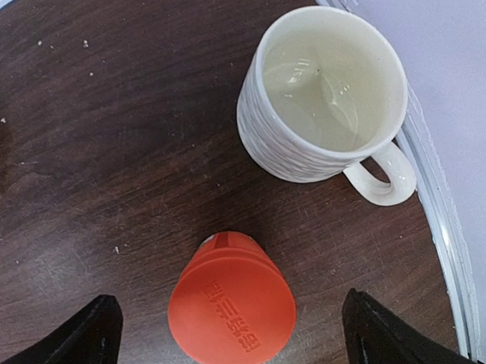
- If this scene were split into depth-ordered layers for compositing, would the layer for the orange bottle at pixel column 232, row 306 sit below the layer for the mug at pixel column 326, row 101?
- No
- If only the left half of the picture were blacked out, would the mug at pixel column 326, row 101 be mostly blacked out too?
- No
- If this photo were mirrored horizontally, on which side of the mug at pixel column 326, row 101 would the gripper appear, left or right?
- Right
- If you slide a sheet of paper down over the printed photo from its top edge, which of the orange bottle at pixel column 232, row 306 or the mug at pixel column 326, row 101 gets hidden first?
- The mug
